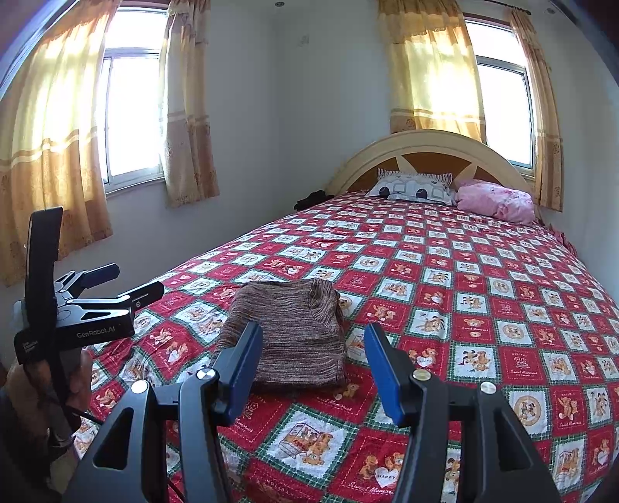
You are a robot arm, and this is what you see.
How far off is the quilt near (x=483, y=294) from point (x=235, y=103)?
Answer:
6.5 feet
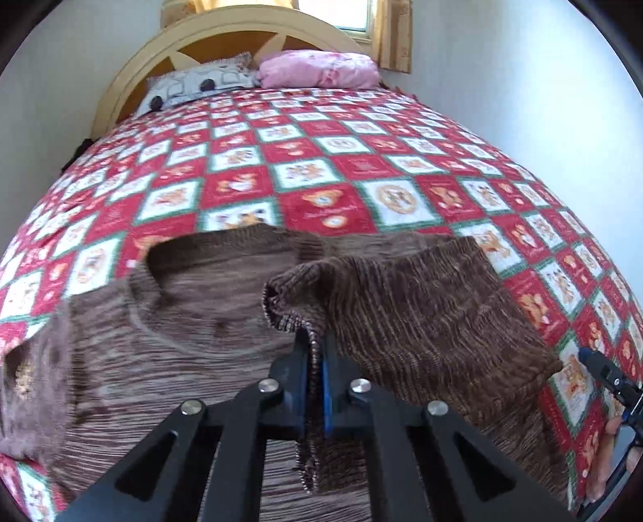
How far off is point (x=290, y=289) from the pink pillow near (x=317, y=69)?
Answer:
3.8 feet
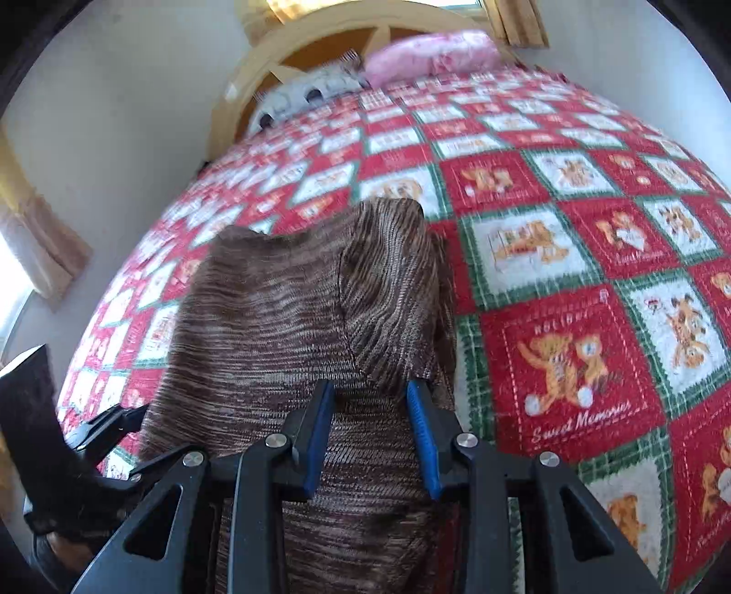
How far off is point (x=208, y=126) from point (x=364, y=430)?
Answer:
6.4 feet
